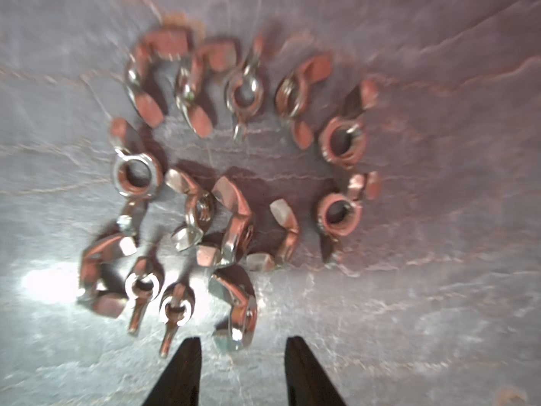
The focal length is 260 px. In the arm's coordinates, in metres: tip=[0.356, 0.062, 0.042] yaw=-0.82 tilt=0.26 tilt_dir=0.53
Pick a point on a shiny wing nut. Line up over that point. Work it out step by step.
Shiny wing nut: at (232, 338)
Going straight down, the gripper lands at: (238, 315)
Gap right in the image ~ -0.002 m
Gap up in the image ~ -0.013 m
Image right, in the arm's axes = (cos(yaw), sin(yaw)) = (cos(-0.82), sin(-0.82)) = (0.682, -0.731)
Image up, in the arm's axes = (-sin(yaw), cos(yaw)) = (0.731, 0.682)
Move = gap right * image right + gap up * image up = -0.002 * (0.682, -0.731) + (-0.013) * (0.731, 0.682) = (-0.011, -0.007) m
Goal = tip + move = (0.356, 0.062) + (-0.011, -0.007) = (0.345, 0.055) m
Distance to move = sqrt((-0.011)**2 + (-0.007)**2) = 0.013 m
Lined up before moving (within 0.02 m)? 0.013 < 0.02, so yes
